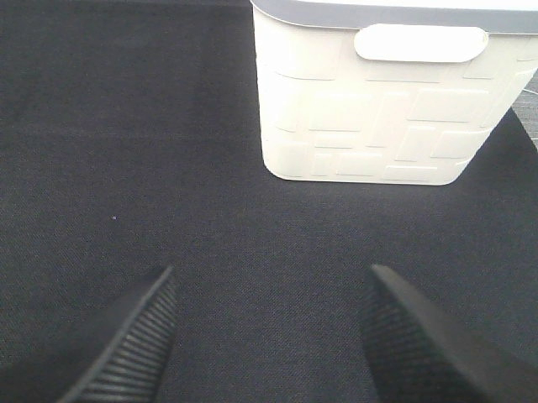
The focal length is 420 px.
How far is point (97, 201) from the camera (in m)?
0.422
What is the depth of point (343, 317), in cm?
35.5
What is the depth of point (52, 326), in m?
0.343
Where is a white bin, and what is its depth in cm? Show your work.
Position in the image: (369, 117)
Endpoints: (258, 92), (520, 92)
Size in pixels = 520 - 258 = 262 px
Actual size ~ 21.0 cm
Depth = focal length * actual size / size in pixels = 420 * 21.0 / 262 = 33.7 cm
